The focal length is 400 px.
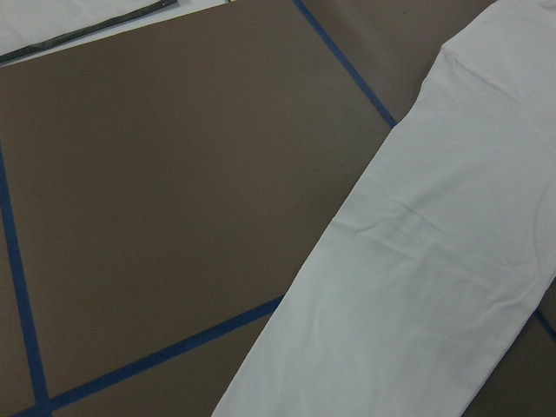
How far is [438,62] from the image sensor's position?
0.487m

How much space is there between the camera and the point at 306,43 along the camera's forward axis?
50.7cm

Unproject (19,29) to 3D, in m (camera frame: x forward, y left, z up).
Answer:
(0.666, 0.430, 0.300)

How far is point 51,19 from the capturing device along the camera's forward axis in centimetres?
67.9

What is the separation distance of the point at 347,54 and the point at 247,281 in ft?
1.022

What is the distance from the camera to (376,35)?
1.687 ft

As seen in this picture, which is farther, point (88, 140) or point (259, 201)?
point (88, 140)

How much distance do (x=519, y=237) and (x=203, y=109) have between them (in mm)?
351

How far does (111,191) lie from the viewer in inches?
15.89

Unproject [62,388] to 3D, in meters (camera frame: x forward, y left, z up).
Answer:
(0.319, 0.171, -0.141)

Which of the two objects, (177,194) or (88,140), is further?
(88,140)

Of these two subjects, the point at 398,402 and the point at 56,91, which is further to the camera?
the point at 56,91

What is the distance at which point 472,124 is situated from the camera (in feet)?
1.460

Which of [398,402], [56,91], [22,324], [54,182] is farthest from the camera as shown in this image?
[56,91]

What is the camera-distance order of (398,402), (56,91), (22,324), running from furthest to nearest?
(56,91) → (22,324) → (398,402)

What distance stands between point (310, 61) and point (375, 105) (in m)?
0.100

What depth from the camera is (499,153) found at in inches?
16.81

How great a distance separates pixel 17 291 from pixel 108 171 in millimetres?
138

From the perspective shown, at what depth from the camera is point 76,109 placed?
0.453m

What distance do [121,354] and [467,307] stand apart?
297 millimetres

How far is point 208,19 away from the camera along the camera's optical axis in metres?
0.526

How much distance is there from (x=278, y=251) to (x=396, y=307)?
0.378ft

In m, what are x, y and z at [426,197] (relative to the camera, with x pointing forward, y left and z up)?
(0.402, -0.147, 0.013)
